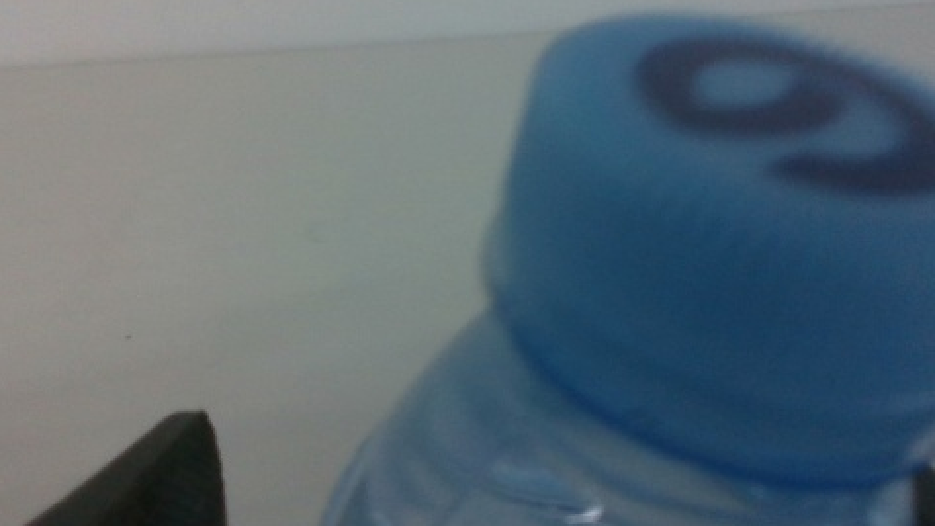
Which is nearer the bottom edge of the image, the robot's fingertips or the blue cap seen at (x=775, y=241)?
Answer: The robot's fingertips
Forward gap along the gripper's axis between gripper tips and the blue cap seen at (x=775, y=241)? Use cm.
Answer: ~23.3 cm
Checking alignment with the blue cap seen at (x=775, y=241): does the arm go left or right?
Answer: Right
